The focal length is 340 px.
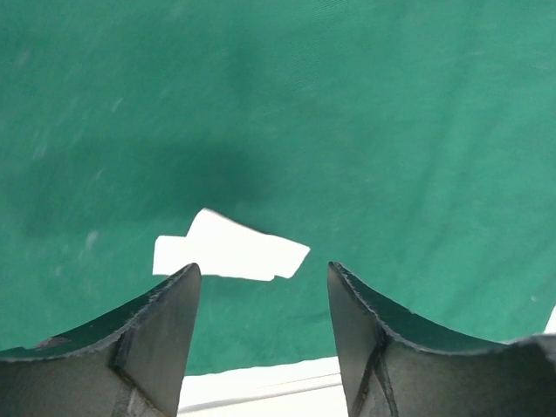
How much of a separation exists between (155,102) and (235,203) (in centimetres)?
6.3

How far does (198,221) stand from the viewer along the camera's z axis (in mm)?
184

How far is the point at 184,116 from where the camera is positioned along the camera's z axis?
6.23 inches

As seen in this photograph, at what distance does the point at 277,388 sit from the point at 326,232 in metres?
0.148

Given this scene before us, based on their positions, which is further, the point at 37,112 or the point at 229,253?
the point at 229,253

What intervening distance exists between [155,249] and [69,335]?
111mm

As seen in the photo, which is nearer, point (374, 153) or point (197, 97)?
point (197, 97)

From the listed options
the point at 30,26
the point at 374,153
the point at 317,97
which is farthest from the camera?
the point at 374,153

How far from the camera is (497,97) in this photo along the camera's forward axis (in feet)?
0.631

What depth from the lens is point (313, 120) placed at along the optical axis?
6.83 inches

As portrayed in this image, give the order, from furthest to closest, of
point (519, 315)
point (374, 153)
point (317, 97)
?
point (519, 315) > point (374, 153) > point (317, 97)

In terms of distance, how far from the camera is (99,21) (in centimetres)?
13.5

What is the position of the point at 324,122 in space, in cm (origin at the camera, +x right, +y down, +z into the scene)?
(2.4, -4.4, 17.5)

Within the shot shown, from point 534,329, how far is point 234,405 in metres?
0.285

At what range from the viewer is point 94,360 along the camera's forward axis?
0.198ft

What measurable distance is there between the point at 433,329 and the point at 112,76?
5.94 inches

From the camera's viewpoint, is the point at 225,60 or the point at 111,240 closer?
the point at 225,60

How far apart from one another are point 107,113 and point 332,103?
10.5 centimetres

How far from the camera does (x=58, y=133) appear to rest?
149mm

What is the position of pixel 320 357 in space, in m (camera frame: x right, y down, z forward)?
(0.033, 0.114, 0.258)

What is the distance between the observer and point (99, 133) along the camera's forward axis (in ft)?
0.503

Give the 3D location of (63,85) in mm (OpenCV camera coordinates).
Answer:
(-89, -51, 142)

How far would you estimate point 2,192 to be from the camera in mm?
155
